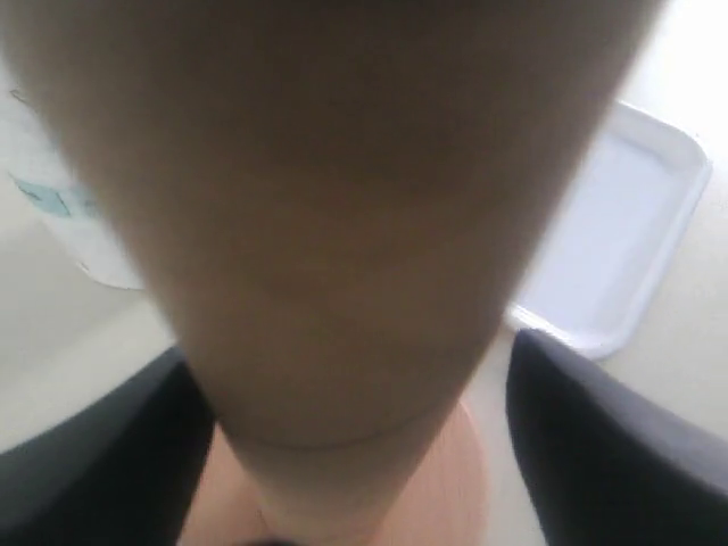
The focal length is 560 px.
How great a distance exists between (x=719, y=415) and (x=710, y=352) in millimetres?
33

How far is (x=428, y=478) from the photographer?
0.226m

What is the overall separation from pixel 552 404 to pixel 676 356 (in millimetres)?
223

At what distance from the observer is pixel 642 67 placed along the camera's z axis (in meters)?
0.409

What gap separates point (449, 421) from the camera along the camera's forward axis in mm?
241

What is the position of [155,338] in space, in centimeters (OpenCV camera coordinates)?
(-10.3, 4.5, 28.0)

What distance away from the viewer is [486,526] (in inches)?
8.80

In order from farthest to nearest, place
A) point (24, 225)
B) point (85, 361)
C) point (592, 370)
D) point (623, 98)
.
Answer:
1. point (623, 98)
2. point (24, 225)
3. point (85, 361)
4. point (592, 370)

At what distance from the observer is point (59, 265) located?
304 millimetres

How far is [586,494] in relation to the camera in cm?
8.6

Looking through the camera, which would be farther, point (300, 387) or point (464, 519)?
point (464, 519)

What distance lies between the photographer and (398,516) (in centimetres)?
21.9

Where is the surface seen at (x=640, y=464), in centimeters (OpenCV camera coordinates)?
(3.5, 2.7, 7.0)

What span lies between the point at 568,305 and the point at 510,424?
19.3cm

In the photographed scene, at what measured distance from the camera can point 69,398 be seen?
0.263 meters

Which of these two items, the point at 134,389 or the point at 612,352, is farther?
the point at 612,352

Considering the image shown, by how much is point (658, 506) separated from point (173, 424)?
2.85 inches
